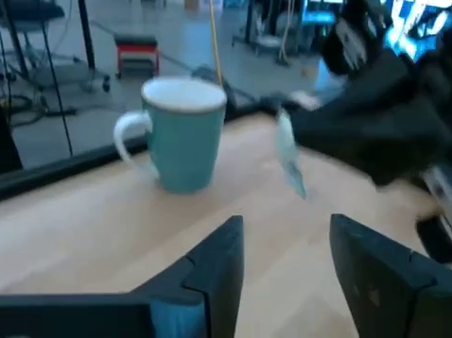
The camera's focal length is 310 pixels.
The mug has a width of 4.4 inches.
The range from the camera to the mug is 12.2 inches.
